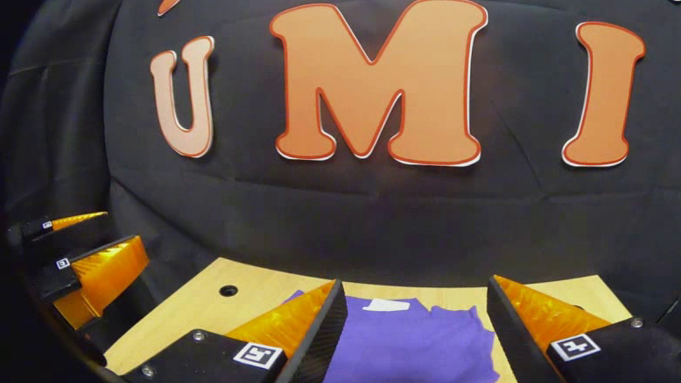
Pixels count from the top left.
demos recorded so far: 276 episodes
If I'm looking through this camera, how far away is the spot at (x=358, y=82)?
Answer: 40.3 centimetres
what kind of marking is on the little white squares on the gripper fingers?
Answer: black-and-white fiducial marker pattern
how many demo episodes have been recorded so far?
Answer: 276 episodes have been recorded so far.
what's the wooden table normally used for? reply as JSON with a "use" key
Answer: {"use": "holding objects on a flat surface"}
Of the spot near (x=409, y=358) and the table near (x=211, y=319), which has the smaller depth?
Answer: the spot near (x=409, y=358)
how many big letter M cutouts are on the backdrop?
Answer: There is one letter M on the backdrop.
